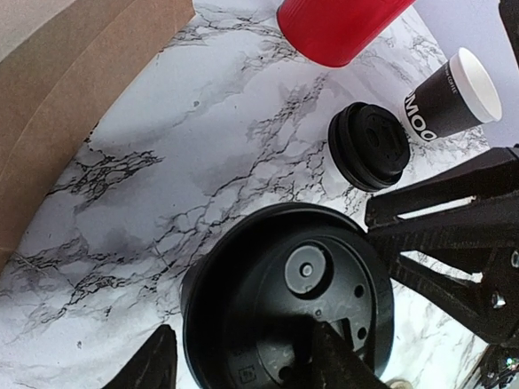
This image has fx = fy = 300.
Given that the lid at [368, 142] won't move, must the cup go left or right to reach it?
left
Which vertical image direction should the gripper follow to keep its distance from the lid?
down
